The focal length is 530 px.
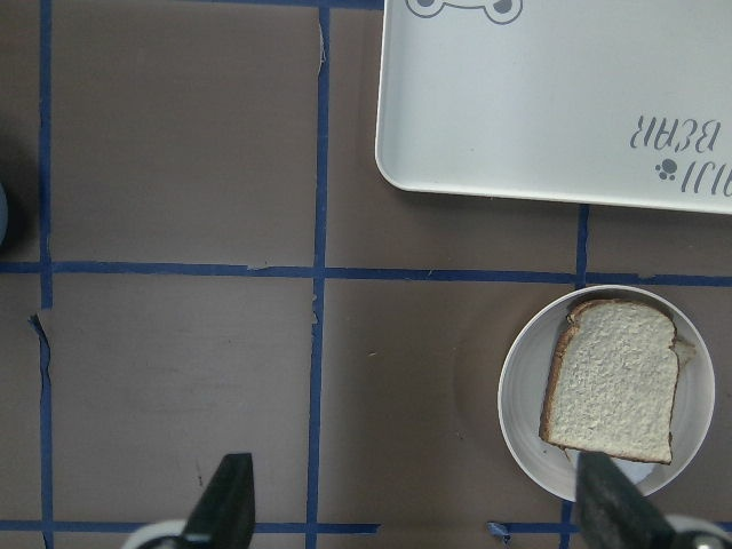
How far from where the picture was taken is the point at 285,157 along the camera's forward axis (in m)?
0.444

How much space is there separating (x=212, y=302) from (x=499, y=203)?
262mm

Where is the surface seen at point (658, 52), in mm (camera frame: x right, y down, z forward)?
(244, -189, 449)

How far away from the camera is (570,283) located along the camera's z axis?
1.537 feet

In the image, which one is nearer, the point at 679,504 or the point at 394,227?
the point at 394,227

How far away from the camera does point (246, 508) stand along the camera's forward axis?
13.9 cm

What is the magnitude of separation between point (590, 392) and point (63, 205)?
0.473m

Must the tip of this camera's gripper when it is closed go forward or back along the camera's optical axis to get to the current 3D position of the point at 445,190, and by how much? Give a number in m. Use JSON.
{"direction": "forward", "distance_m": 0.281}

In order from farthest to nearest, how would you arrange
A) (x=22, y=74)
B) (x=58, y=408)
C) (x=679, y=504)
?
(x=679, y=504), (x=58, y=408), (x=22, y=74)

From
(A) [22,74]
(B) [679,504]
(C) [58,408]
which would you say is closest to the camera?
(A) [22,74]

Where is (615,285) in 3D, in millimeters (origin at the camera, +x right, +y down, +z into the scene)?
(219, 11, 472)

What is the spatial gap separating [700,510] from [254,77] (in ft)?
1.874

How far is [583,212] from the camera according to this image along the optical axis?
462 mm

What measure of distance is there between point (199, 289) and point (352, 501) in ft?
0.770

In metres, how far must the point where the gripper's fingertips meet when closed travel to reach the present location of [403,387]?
0.314

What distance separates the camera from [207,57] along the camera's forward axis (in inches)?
17.02

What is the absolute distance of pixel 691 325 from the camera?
0.460m

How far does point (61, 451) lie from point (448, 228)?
391mm

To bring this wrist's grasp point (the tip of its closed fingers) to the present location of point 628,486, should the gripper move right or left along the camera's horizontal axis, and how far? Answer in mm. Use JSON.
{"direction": "right", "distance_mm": 49}

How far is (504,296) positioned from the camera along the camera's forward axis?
0.466m

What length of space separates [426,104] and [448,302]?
170 mm

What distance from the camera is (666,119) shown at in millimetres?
456

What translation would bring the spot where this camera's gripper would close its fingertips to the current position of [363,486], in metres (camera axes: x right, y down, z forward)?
(-0.019, 0.135, 0.319)

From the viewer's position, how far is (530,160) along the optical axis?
0.454 metres

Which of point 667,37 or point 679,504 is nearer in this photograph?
point 667,37

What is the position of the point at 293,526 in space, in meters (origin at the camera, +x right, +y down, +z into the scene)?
(-0.070, 0.230, 0.479)
